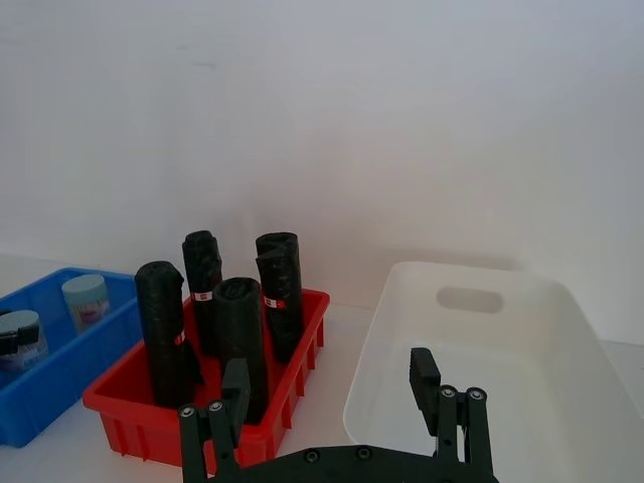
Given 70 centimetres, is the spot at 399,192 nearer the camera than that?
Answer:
yes
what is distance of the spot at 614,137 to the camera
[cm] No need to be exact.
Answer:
44 centimetres
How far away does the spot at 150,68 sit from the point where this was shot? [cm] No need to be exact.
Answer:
57 centimetres
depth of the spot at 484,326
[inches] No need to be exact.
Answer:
19 inches
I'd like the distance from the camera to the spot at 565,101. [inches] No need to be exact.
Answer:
17 inches
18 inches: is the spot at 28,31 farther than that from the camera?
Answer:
yes
